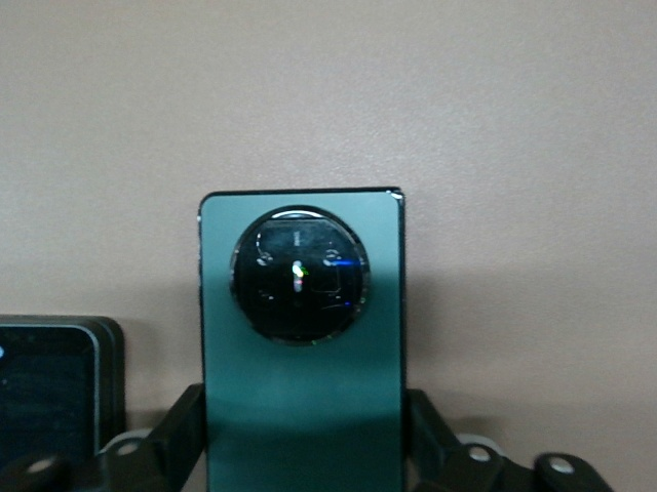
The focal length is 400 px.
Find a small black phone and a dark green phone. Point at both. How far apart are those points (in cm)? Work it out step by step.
Small black phone: pixel (56, 400), depth ≈ 13.4 cm
Dark green phone: pixel (303, 338), depth ≈ 12.8 cm
Offset in the image plane ≈ 8.8 cm
Depth offset = 13.4 - 12.8 = 0.6 cm
Total distance = √(offset in the image plane² + depth offset²) = √(8.8² + 0.6²) = 8.8 cm
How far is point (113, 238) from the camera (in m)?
0.15
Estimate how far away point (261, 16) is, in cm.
14.0
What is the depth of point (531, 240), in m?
0.14
